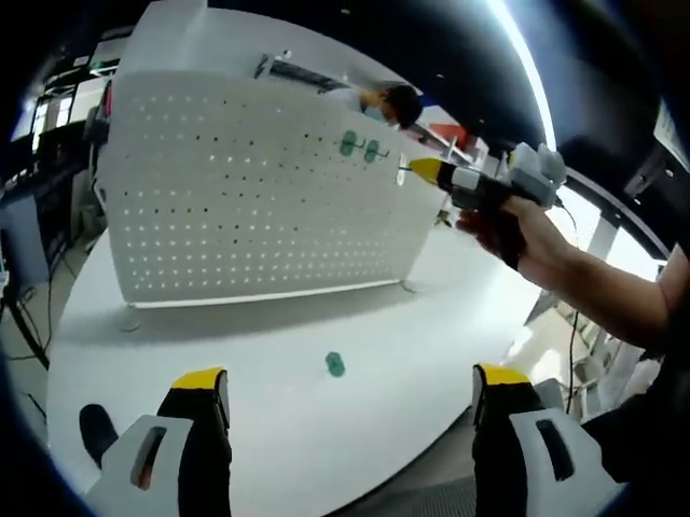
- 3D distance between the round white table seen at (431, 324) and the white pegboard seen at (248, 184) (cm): 49.8
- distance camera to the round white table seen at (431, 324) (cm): 52.9
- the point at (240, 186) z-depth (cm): 28.8
